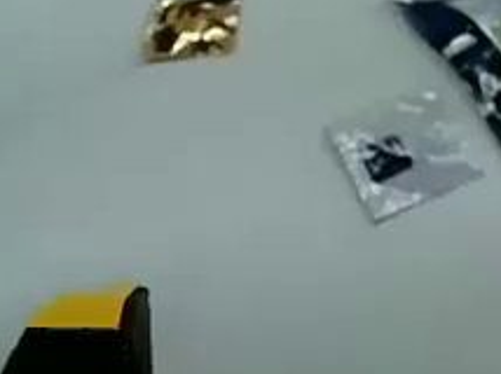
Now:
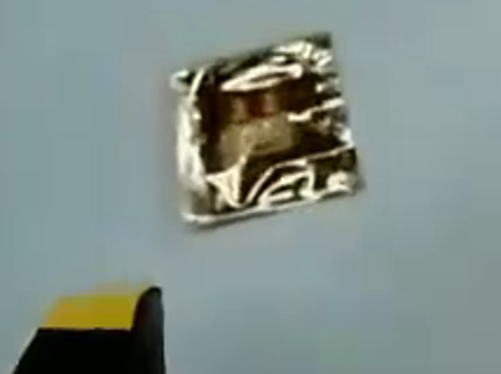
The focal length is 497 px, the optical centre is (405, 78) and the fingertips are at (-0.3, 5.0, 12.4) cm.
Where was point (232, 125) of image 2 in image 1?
[178, 23]
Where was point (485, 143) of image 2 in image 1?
[305, 44]
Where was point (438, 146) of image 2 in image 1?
[279, 42]
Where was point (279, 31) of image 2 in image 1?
out of view
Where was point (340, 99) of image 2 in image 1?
[236, 19]
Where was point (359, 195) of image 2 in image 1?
[231, 57]
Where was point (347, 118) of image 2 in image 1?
[237, 27]
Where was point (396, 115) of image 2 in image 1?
[262, 28]
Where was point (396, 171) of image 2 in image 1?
[254, 52]
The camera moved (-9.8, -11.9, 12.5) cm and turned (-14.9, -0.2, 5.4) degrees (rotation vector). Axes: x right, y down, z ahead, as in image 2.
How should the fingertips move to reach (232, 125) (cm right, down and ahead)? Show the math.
Match in image 1: (178, 23)
Lens distortion: noticeable, but triangulation still works here
With the camera's turn undone = (178, 23) rotated by (14.9, 0.2, -5.4) degrees = (156, -91)
Parallax in y = -91 - 125 = -216 px
Pixels from centre = -91 - 78 = -169 px
Depth = (focal length × move down - pixels from centre × move ahead) / parallax = (497 × (-11.9) - (-169) × 12.5) / (-216) = (-5914.3 - (-2112.5)) / (-216) = -3801.8 / (-216) = 17.6 cm
Right of the camera ≈ -6.4 cm
Down from the camera ≈ 1.7 cm
Offset = (right, down, depth) - fingertips = (-6.4, 1.7, 17.6) - (-0.3, 5.0, 12.4) = (-6.1, -3.3, 5.2) cm
Between the fingers? no
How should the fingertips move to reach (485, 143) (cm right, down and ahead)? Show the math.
Match in image 1: (305, 44)
Lens distortion: small
With the camera's turn undone = (305, 44) rotated by (14.9, 0.2, -5.4) degrees = (293, -81)
Parallax in y = -81 - 143 = -224 px
Pixels from centre = -81 - 78 = -159 px
Depth = (focal length × move down - pixels from centre × move ahead) / parallax = (497 × (-11.9) - (-159) × 12.5) / (-224) = (-5914.3 - (-1987.5)) / (-224) = -3926.8 / (-224) = 17.5 cm
Right of the camera = (x - centre x) × depth / focal length = (485 - 405) × 17.5 / 497 = 2.8 cm
Down from the camera = (y - centre y) × depth / focal length = (143 - 78) × 17.5 / 497 = 2.3 cm
Offset = (right, down, depth) - fingertips = (2.8, 2.3, 17.5) - (-0.3, 5.0, 12.4) = (3.1, -2.7, 5.1) cm
Between the fingers? no
